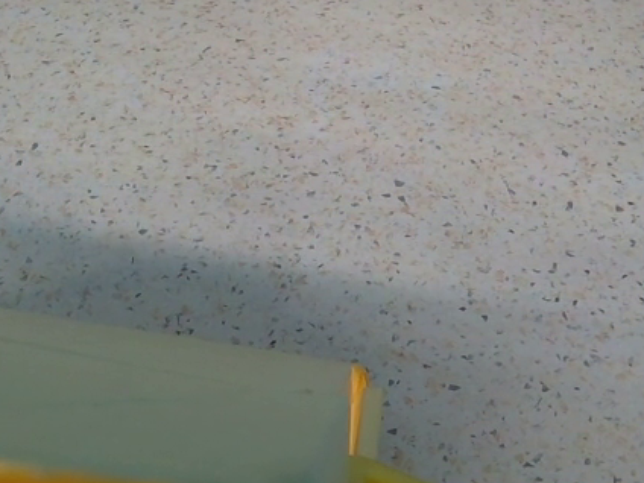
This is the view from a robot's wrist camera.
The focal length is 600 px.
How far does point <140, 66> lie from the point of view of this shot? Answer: I'd estimate 12.5in.
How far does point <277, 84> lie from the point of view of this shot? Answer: I'd estimate 12.0in.
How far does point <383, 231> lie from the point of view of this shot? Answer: I'd estimate 9.6in.
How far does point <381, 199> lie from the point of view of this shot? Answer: I'd estimate 10.0in.
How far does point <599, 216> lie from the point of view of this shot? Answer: I'd estimate 9.7in.
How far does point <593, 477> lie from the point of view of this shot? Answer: I'd estimate 7.1in.
